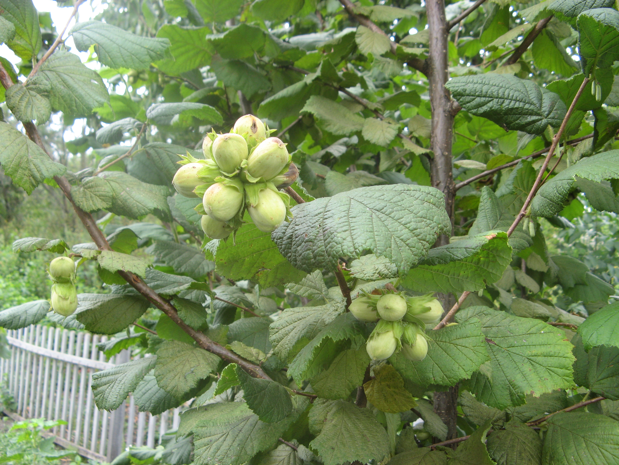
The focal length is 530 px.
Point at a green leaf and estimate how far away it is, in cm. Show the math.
Location: (365, 226)
Endpoints: (273, 240), (446, 214)
Span in the image = √((446 − 273)² + (240 − 214)²) = 175 px
Real span ≈ 8.2 cm
Distance = focal length × real span ÷ span in the image = 530 × 8.2 ÷ 175 = 24.8 cm
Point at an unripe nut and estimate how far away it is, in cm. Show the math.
Location: (268, 211)
Endpoints: (265, 232), (271, 190)
Span in the image = √((271 − 265)² + (232 − 190)²) = 42 px
Real span ≈ 1.9 cm
Distance = focal length × real span ÷ span in the image = 530 × 1.9 ÷ 42 = 24.0 cm
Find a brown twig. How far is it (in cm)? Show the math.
Location: (548, 159)
Endpoints: (508, 236), (587, 77)
Span in the image = √((587 − 508)² + (236 − 77)²) = 178 px
Real span ≈ 11.2 cm
Distance = focal length × real span ÷ span in the image = 530 × 11.2 ÷ 178 = 33.3 cm
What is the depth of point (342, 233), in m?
0.239
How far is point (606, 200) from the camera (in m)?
0.357
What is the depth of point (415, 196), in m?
0.258
